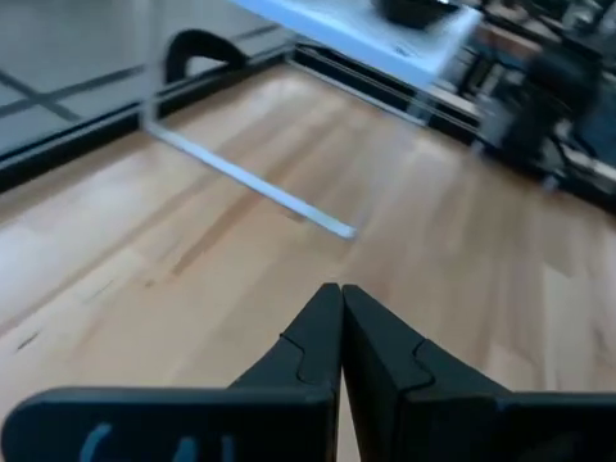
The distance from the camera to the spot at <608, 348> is 354 millimetres.
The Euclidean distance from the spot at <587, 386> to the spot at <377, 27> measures 315 millimetres.
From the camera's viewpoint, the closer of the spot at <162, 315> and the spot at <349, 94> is the spot at <162, 315>.
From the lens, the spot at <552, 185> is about 555 millimetres away.
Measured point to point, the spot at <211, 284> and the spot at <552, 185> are 487 millimetres apart.
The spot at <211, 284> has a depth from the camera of 288 millimetres.
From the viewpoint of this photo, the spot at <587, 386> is 314 millimetres away.
